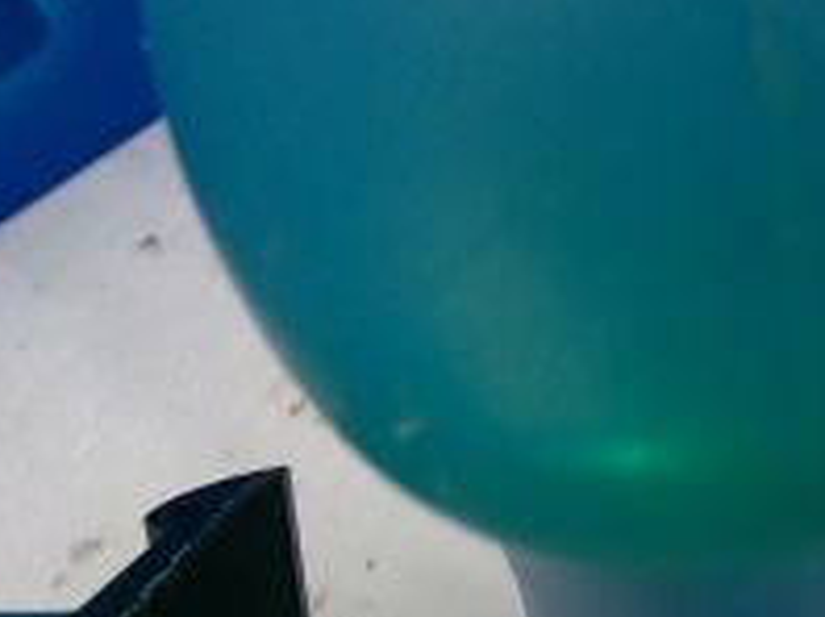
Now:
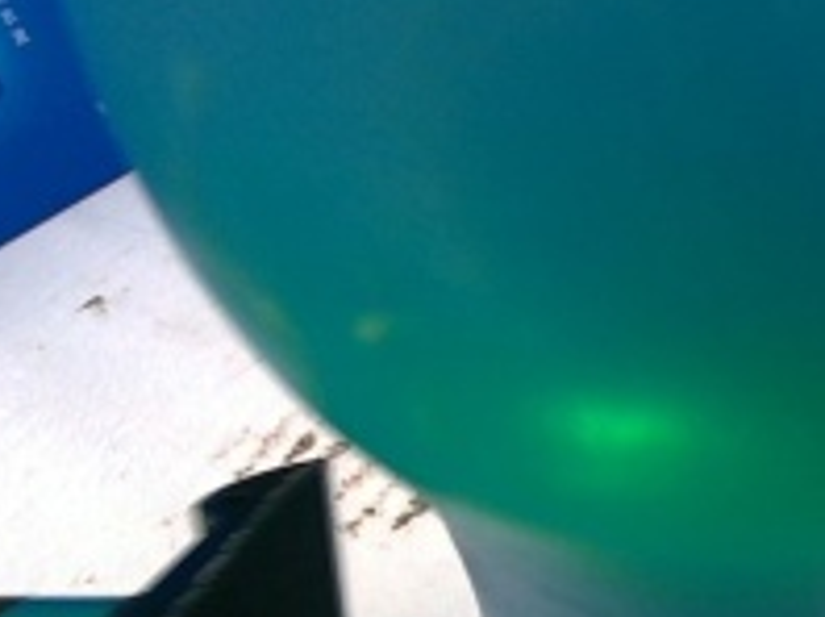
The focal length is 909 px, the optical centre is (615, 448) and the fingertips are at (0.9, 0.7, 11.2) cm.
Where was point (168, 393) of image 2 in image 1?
[224, 331]
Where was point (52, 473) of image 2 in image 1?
[121, 408]
